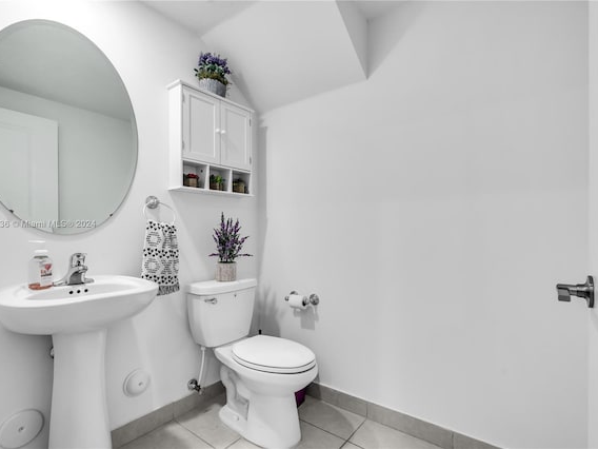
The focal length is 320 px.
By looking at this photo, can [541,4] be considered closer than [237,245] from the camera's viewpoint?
Yes

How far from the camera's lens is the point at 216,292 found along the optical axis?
6.03 feet

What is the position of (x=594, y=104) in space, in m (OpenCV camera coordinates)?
(0.55, -0.22, 0.59)

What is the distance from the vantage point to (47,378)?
1.38 m

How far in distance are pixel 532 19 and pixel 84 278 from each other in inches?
91.0

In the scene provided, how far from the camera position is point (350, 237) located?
76.7 inches

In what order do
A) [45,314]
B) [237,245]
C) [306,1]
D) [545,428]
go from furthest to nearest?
[237,245] > [306,1] > [545,428] > [45,314]

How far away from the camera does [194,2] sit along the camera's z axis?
70.7 inches

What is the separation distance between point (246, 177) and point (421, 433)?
183cm

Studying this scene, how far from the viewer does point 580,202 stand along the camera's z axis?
4.32 ft

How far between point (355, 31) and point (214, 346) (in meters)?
1.97

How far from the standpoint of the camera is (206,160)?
6.23ft

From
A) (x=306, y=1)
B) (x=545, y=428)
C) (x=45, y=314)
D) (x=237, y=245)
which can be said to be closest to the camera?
(x=45, y=314)

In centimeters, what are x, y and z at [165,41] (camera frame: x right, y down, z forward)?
(-78, -108, 187)

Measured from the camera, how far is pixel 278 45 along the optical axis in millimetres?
1943

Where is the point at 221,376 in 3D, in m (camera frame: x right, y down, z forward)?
(-0.46, 0.91, 1.91)

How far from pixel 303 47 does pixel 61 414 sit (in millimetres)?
2160

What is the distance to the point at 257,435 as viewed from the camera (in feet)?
5.28

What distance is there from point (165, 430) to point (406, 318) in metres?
1.45

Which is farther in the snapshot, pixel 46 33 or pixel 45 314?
pixel 46 33

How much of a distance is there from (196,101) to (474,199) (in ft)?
5.25

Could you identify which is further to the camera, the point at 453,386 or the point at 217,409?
the point at 217,409

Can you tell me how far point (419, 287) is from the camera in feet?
5.58
